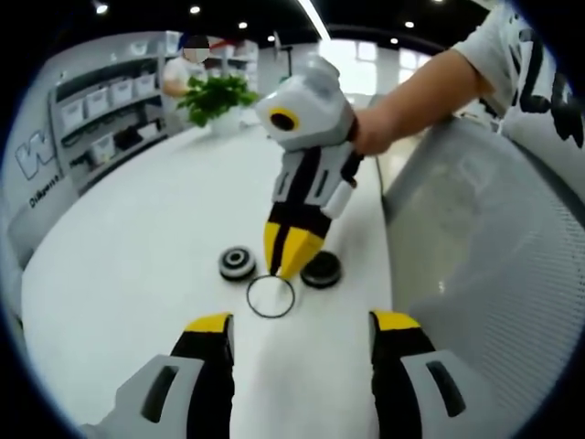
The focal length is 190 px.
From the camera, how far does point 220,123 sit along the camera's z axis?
70.7 cm

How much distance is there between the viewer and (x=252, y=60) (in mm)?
3063

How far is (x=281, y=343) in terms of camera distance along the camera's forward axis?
0.485 feet

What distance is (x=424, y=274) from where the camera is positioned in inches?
7.42

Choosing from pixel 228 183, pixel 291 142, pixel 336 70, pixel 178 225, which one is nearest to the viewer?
pixel 336 70

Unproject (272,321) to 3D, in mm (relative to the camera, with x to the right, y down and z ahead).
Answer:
(-23, 90, 165)

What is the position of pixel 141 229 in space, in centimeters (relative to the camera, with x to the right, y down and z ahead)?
(-29.0, 0.8, 27.4)

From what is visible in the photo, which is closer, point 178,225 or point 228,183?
point 178,225

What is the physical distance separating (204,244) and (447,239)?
12.16 inches

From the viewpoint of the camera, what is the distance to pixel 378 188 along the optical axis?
1.137ft

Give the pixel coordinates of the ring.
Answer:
(271,316)

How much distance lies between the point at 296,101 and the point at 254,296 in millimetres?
183

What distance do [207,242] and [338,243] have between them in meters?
0.177

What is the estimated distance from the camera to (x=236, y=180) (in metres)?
0.389

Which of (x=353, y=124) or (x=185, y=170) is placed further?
(x=185, y=170)

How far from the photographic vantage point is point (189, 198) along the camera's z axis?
0.345 m

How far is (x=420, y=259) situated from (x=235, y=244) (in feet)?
0.784

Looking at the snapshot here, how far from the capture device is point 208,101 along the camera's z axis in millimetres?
603
